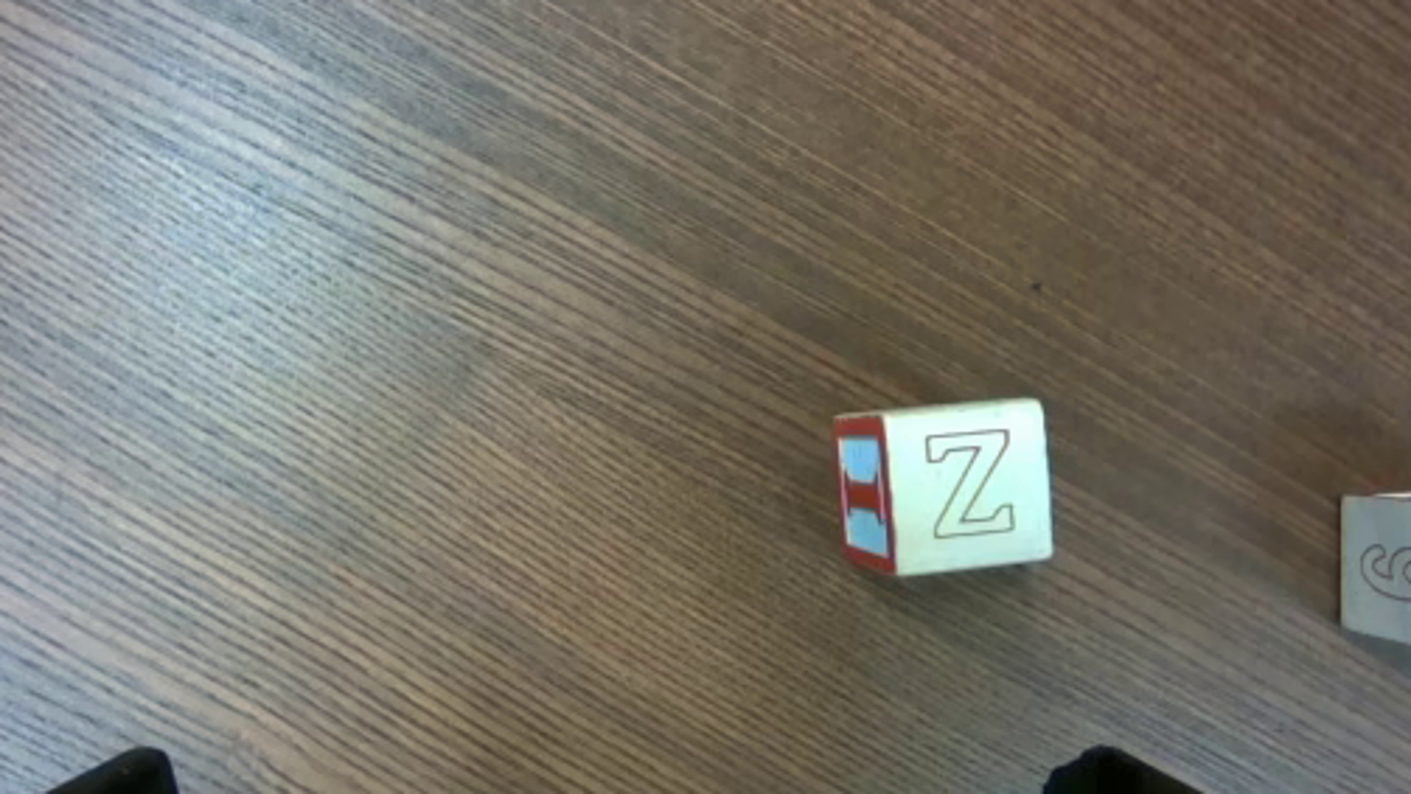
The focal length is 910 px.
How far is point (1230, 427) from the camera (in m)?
0.201
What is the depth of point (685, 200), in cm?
18.8
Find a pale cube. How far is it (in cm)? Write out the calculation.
Position in the image: (943, 464)
Endpoints: (843, 497), (1047, 479)
Size in pixels = √((1047 − 843)² + (497 − 479)²) = 205 px
True size ≈ 3.7 cm
Depth = focal length × true size / size in pixels = 910 × 3.7 / 205 = 16.4 cm
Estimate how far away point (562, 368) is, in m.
0.187
